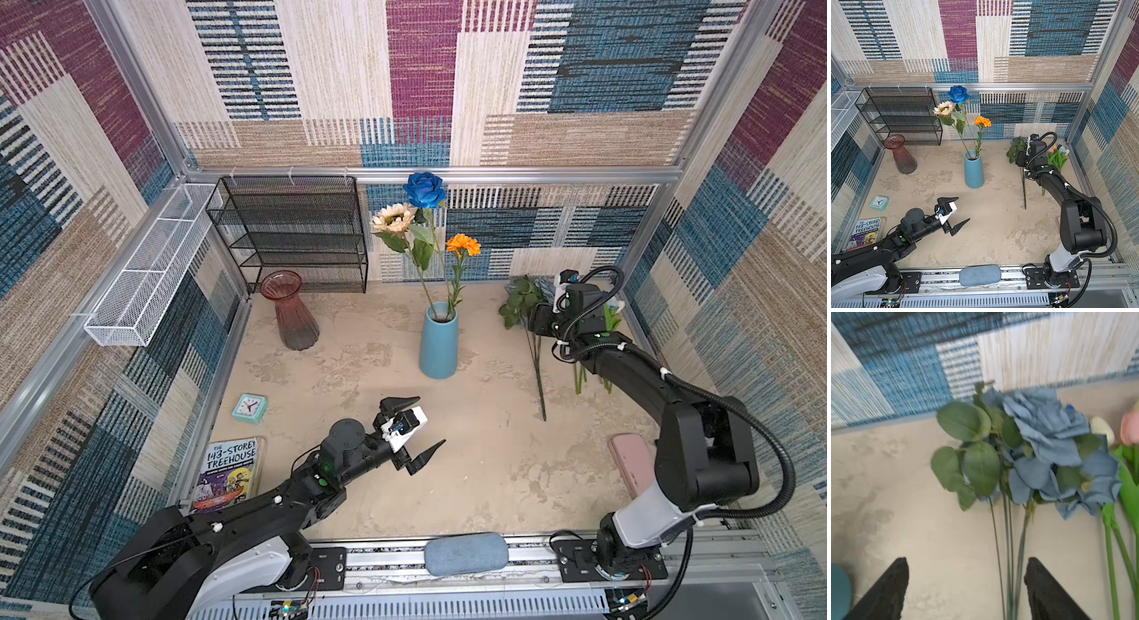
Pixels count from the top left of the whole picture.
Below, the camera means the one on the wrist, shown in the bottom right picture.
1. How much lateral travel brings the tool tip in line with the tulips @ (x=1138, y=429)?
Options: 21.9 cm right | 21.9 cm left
21.9 cm right
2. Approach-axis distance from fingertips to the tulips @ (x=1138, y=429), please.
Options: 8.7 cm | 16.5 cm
16.5 cm
